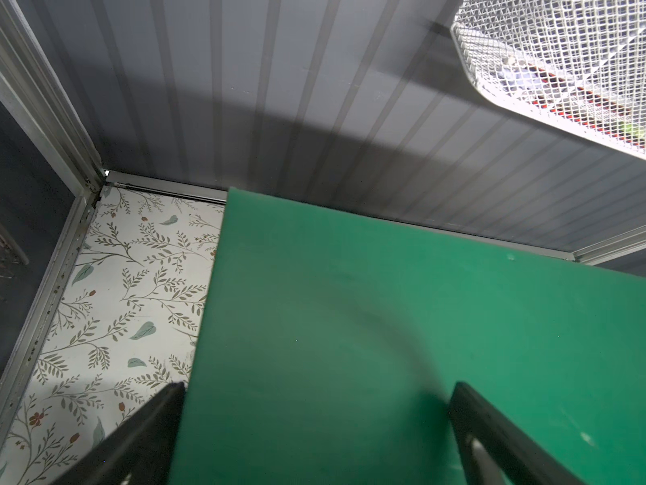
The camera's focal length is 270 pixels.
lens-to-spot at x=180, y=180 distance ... 49.7 centimeters
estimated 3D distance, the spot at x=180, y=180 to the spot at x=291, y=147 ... 22.5 centimeters
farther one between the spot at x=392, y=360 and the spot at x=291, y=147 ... The spot at x=291, y=147
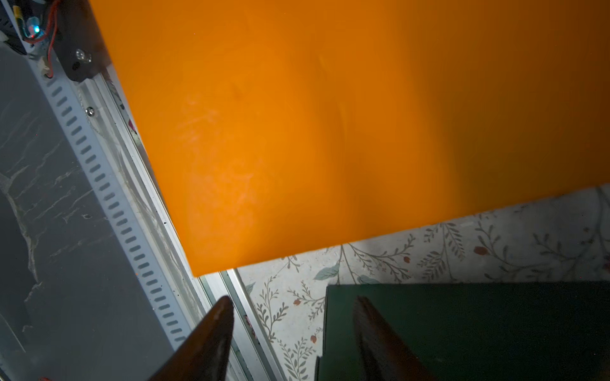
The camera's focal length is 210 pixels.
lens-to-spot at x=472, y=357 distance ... 12.8 centimeters
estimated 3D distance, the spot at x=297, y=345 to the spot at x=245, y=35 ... 26.9 centimeters
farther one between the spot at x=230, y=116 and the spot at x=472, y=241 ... The spot at x=472, y=241
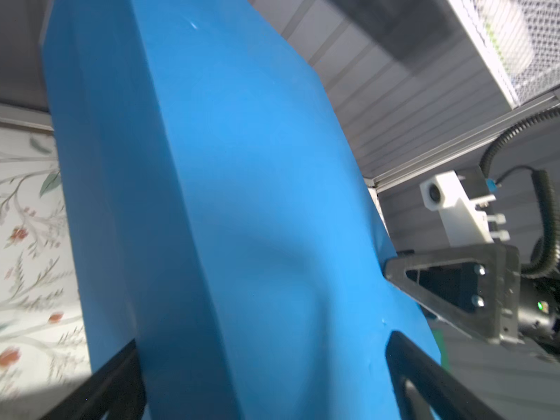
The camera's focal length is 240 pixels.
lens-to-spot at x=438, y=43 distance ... 34.2 centimeters
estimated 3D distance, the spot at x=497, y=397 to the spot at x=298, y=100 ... 79.1 centimeters
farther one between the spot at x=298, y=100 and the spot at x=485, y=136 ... The spot at x=485, y=136
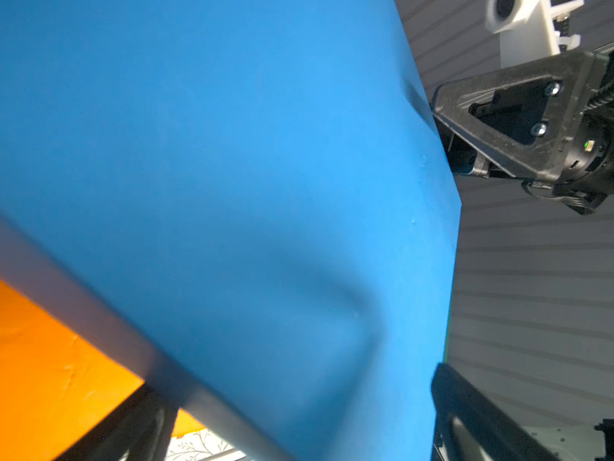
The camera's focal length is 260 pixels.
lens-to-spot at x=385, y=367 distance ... 11.1 centimeters
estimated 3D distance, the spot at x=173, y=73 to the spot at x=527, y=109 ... 20.0 centimeters
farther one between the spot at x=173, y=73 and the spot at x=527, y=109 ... The spot at x=527, y=109
